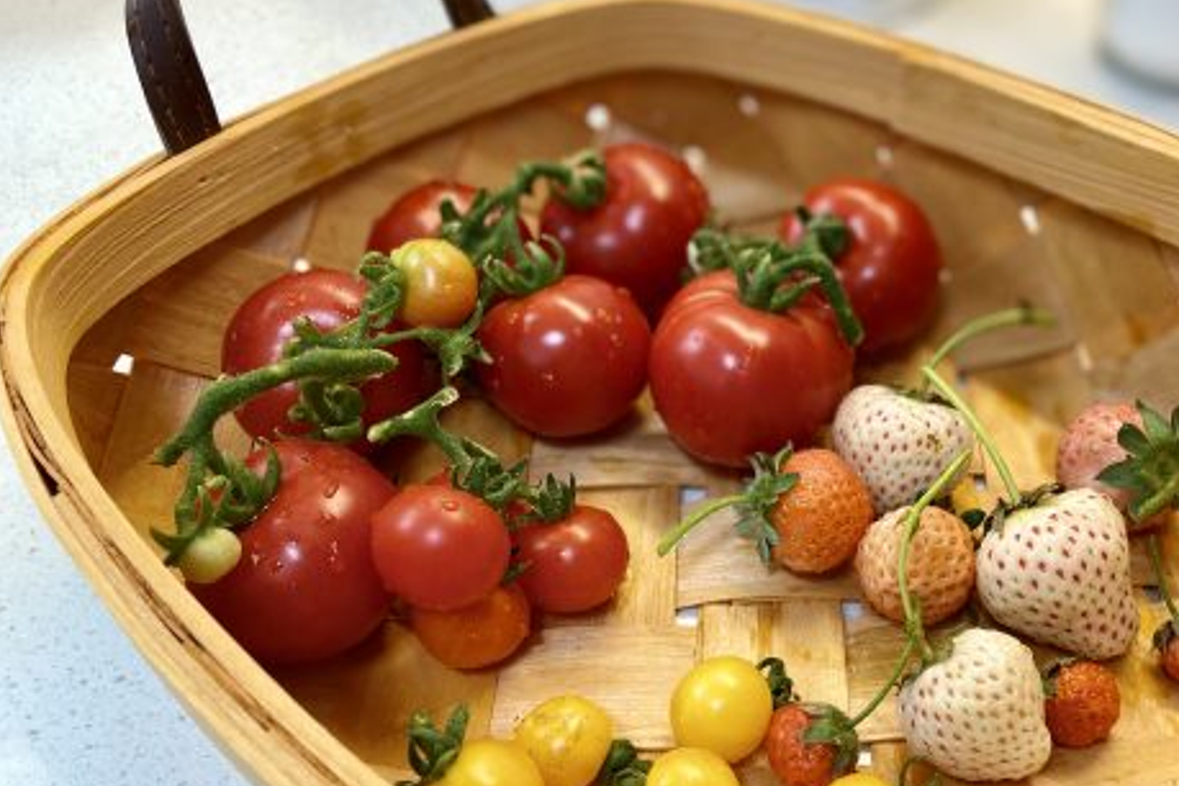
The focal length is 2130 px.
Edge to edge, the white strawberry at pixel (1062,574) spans 1.3 in.
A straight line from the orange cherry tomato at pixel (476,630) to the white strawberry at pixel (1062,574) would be 4.9 in long.
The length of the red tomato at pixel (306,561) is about 1.9 in.
